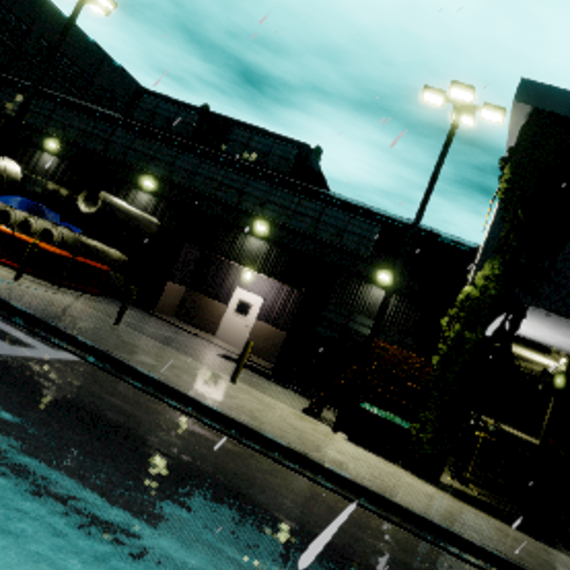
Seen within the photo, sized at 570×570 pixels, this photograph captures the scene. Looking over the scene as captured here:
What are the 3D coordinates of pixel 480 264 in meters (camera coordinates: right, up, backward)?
(5.18, 0.63, -17.40)

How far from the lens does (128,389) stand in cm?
1392

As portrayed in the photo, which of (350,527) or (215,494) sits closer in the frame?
(215,494)

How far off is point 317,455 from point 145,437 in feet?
14.4

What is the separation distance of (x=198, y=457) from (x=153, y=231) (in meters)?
20.0

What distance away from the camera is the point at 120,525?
7.51 metres

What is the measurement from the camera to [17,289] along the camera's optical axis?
61.5 ft

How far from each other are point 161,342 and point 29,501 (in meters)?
15.1

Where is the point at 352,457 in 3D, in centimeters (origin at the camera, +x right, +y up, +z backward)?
(157, -374, -1580)

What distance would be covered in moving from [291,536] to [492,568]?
472 centimetres

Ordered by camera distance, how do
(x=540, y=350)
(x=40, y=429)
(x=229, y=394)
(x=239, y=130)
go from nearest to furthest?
(x=40, y=429)
(x=229, y=394)
(x=540, y=350)
(x=239, y=130)

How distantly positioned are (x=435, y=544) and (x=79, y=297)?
1621 cm

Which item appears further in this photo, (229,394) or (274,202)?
(274,202)

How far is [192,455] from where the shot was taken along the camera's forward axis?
37.0 ft

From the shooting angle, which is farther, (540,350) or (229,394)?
(540,350)

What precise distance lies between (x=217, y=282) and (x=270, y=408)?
48.7 feet

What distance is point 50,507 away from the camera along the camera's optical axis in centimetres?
720

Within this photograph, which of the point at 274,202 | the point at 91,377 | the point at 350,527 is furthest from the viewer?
the point at 274,202

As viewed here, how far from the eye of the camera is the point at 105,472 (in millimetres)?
8852

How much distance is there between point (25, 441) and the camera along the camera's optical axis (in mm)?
8666

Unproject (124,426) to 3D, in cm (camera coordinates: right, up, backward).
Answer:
(-253, -215, -1119)

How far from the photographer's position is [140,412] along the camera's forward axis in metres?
12.6

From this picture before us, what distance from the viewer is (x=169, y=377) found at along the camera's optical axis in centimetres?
1562
